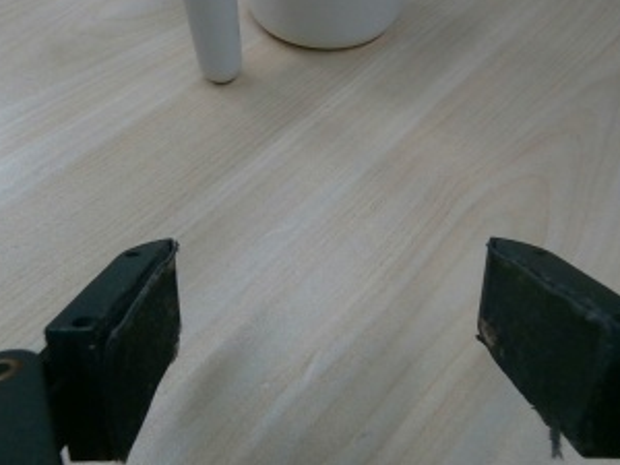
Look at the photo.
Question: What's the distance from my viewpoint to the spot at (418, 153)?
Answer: 168 millimetres

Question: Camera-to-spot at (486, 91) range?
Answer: 189 millimetres

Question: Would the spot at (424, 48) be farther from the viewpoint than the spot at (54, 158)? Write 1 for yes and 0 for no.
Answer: 1

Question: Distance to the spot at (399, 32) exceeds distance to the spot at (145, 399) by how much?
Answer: 131 millimetres

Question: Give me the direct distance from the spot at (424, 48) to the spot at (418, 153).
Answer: 65 millimetres

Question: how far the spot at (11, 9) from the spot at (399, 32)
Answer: 184 millimetres

